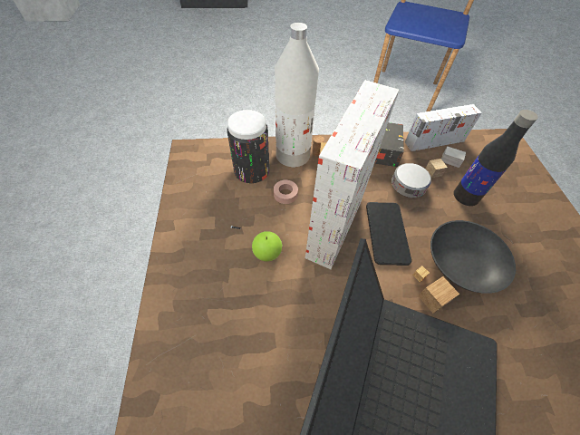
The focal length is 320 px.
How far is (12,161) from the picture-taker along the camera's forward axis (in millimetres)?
1758

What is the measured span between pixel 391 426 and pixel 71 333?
1.28 meters

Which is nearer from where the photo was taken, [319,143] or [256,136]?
[256,136]

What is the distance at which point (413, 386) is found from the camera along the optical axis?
1.669 ft

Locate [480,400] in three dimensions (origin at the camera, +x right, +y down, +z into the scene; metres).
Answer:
(0.301, 0.288, 0.501)

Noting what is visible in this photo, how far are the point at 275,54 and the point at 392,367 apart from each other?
2.48 meters

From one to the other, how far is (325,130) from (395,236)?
1.43 metres

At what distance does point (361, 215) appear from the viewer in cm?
71.5

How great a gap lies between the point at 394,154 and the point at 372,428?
570 millimetres

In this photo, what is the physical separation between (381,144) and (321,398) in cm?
59.7

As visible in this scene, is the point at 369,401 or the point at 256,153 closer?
the point at 369,401

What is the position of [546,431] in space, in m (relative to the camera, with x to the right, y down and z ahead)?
(0.396, 0.330, 0.489)

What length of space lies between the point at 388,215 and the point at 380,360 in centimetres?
30.9

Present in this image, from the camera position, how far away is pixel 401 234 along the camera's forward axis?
0.68m

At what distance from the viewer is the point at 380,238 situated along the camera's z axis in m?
0.67

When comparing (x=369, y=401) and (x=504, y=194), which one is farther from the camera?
(x=504, y=194)

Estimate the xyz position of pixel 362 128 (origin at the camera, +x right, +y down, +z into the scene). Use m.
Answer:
(0.101, -0.125, 0.445)

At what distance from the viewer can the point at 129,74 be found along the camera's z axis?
2264 millimetres

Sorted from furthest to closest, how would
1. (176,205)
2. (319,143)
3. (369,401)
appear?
(319,143)
(176,205)
(369,401)

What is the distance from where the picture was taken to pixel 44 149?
1.82 meters

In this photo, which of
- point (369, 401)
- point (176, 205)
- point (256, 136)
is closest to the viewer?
point (369, 401)

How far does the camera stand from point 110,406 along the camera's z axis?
43.74 inches

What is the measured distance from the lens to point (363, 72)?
7.719 ft
